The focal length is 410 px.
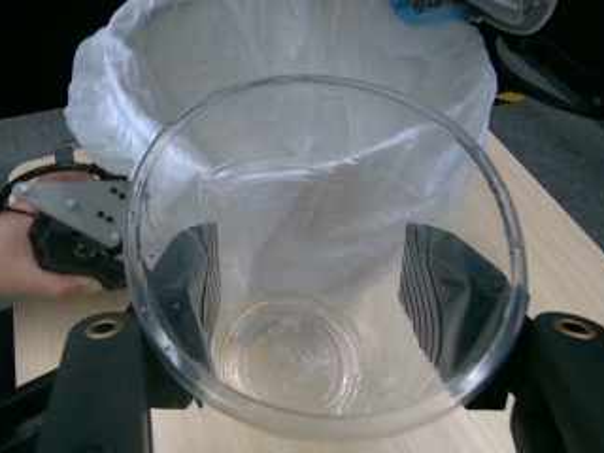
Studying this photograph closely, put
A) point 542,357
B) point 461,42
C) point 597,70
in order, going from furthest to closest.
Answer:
point 597,70 > point 461,42 > point 542,357

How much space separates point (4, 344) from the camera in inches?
16.46

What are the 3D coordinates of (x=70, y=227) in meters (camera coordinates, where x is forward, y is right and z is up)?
(0.258, -0.151, -0.001)

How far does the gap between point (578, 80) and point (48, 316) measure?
183.7 cm

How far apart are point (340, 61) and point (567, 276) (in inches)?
13.03

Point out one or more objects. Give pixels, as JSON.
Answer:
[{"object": "cup", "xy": [319, 274]}]

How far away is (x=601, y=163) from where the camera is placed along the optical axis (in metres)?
1.462

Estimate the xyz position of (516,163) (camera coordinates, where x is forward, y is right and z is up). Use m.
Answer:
(0.536, 0.270, 0.080)

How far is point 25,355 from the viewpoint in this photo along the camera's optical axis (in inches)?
13.90

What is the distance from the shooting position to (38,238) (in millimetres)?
293

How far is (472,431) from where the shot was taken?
35.5cm

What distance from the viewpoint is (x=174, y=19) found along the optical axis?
27.0 centimetres

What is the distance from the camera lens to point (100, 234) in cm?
26.9

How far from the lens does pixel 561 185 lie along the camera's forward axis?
1.390 meters

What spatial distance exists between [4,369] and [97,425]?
18.42 inches

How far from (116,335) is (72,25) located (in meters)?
1.180

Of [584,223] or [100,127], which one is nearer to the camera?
[100,127]
